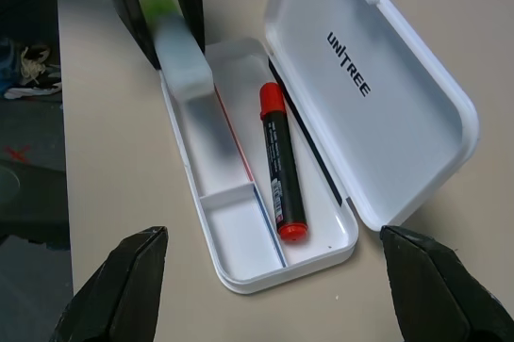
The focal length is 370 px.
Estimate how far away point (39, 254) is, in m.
1.101
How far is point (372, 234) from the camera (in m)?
0.229
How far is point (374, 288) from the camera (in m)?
0.212
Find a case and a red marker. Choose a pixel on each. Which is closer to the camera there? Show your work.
Case: pixel (384, 123), depth ≈ 19.6 cm
Red marker: pixel (291, 223), depth ≈ 21.7 cm
Comparison: 19.6 < 21.7
Closer: case
